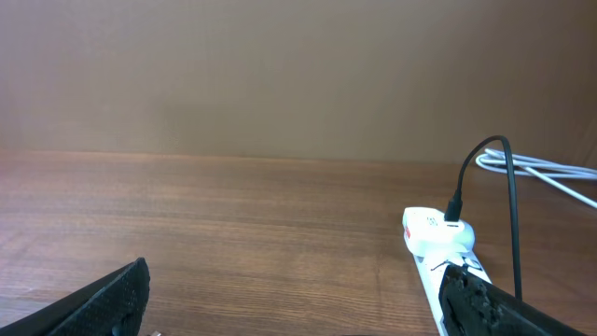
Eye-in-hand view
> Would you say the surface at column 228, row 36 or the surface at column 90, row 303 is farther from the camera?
The surface at column 228, row 36.
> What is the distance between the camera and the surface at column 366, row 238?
16.0 inches.
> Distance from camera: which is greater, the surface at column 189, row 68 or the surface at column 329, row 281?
The surface at column 189, row 68.
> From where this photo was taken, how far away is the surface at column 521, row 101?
22.0 inches.
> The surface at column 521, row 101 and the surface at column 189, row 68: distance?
24.9 inches.
